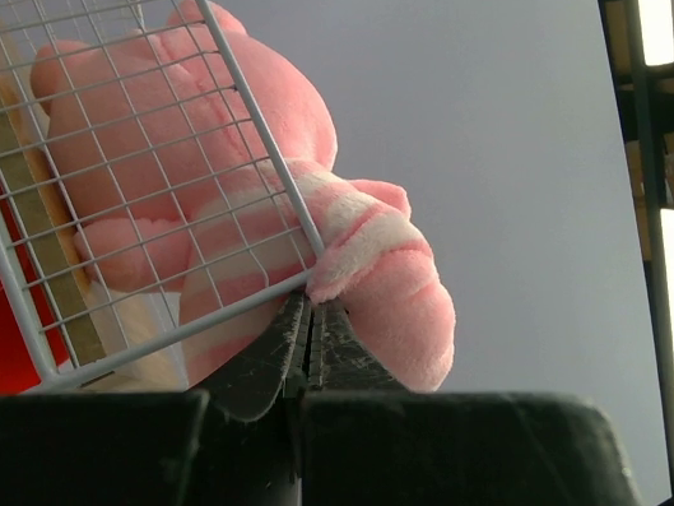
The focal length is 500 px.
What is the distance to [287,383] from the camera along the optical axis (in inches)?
3.28

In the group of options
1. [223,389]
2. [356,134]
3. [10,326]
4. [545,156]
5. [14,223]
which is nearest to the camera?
[223,389]

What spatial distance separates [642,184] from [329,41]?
0.918 metres

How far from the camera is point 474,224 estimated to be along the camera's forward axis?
0.729 m

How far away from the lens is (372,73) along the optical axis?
681 mm

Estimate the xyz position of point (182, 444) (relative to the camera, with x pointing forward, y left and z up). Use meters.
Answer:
(0.035, 0.011, -0.013)

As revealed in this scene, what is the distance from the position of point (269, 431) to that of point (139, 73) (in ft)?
0.436

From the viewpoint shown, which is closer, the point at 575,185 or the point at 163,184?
the point at 163,184

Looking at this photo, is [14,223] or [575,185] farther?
[575,185]

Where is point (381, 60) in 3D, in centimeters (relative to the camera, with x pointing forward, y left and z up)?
(68.1, -6.1, 26.4)

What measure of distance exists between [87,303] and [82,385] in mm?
21

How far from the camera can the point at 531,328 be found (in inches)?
30.32

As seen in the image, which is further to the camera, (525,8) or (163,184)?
(525,8)

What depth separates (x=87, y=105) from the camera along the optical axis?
0.145 meters

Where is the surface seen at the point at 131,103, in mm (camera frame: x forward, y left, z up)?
(148, 61, 45)

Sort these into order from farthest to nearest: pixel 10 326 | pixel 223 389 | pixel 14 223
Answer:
pixel 10 326, pixel 14 223, pixel 223 389

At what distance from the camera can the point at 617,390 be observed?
2.672ft

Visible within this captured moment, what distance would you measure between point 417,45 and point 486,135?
0.161 metres

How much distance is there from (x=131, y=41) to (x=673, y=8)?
1172 millimetres

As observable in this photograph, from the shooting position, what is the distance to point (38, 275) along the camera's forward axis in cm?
12.8

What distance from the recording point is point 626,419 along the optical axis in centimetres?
82.4

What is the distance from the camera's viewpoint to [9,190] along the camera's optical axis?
0.131 meters

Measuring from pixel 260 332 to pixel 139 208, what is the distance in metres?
0.049
